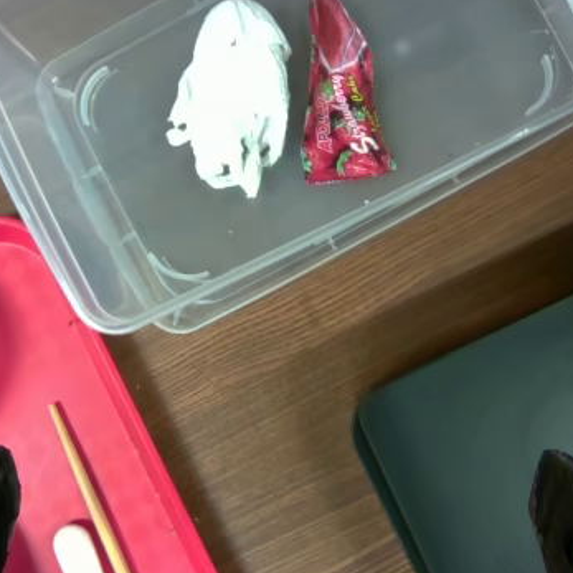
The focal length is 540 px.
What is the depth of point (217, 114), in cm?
30.3
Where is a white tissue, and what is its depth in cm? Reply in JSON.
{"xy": [233, 94], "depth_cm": 30.1}
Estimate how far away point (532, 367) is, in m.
0.317
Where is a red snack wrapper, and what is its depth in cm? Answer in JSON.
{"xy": [342, 147], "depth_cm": 31.0}
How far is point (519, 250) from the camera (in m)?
0.323
